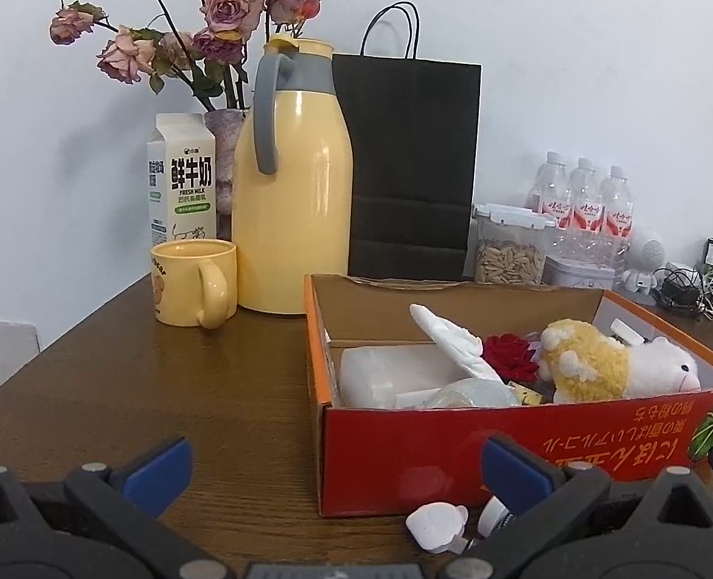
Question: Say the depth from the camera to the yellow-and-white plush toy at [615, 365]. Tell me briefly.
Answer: 0.270 m.

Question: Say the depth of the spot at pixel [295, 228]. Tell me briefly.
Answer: 0.477 m.

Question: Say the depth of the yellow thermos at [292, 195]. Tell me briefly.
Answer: 0.466 m.

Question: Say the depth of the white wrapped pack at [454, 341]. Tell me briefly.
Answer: 0.291 m.

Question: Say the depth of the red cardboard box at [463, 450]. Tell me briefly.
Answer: 0.210 m.

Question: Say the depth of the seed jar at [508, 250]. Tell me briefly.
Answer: 0.609 m.

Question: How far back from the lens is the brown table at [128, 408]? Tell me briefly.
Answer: Close to 0.300 m.

